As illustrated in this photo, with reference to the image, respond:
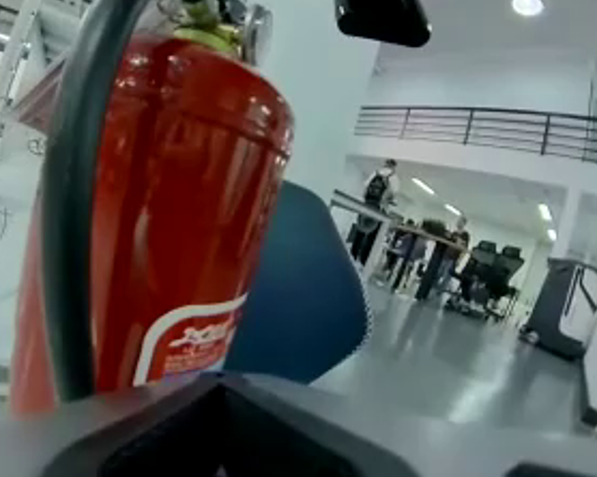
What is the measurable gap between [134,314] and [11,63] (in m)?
0.645

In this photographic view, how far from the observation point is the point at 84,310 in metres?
0.087

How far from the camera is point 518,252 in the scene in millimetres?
4347

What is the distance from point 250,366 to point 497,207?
20.235ft

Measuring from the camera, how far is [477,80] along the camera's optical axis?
5.433 m

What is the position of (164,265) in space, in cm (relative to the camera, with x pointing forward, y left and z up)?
(11.3, 4.9, -1.1)

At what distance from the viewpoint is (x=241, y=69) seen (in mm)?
115

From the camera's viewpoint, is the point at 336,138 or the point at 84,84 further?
the point at 336,138

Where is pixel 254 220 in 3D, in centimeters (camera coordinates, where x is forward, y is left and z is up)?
(14.0, 1.9, 0.8)

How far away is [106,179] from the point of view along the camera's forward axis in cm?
10.0

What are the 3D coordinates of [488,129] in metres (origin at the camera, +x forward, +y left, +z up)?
(5.438, -3.449, 1.849)

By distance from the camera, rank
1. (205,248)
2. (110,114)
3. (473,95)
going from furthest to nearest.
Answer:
(473,95) > (205,248) > (110,114)

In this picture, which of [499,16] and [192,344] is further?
[499,16]

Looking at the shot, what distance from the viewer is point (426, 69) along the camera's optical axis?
6209mm

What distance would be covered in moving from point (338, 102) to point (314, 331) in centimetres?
44.3

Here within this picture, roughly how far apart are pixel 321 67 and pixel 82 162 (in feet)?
1.998

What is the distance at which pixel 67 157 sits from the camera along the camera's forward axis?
0.259 ft

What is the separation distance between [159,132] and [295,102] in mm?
530

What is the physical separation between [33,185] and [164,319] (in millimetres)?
844

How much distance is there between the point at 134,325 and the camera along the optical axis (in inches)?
4.42

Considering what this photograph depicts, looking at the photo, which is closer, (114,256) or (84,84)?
(84,84)

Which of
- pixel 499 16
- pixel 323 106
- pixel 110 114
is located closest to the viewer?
pixel 110 114

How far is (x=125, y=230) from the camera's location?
0.105 meters
